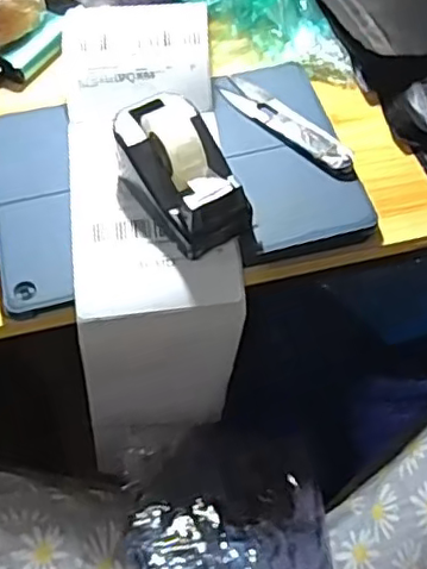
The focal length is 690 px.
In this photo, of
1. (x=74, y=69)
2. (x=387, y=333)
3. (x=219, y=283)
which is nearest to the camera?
(x=219, y=283)

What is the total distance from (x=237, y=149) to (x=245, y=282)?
98mm

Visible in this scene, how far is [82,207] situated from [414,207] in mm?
226

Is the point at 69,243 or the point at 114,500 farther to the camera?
the point at 114,500

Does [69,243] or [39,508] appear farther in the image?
[39,508]

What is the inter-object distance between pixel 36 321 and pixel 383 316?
410 mm

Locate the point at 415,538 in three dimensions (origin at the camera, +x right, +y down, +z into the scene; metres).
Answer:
(0.138, 0.171, 0.485)

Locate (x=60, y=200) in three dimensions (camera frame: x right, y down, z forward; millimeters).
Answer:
(-99, -55, 451)

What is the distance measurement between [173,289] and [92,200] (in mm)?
83

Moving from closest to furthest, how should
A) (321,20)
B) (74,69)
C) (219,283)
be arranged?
(219,283)
(74,69)
(321,20)

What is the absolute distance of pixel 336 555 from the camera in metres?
0.502

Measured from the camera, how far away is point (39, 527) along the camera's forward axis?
1.576 feet

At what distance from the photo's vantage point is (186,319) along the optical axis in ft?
1.424

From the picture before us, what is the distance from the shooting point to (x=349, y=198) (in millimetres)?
457

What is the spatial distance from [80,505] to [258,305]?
215 millimetres

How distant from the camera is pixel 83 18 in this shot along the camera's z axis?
486 mm

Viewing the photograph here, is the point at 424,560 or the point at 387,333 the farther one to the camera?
the point at 387,333

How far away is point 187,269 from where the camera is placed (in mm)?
430

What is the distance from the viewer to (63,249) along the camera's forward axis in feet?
1.420

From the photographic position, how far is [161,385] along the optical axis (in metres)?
0.489

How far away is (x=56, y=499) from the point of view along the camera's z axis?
19.80 inches

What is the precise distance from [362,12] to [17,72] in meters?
0.267

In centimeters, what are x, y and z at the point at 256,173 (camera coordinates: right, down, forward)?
(2.9, -7.5, 46.2)
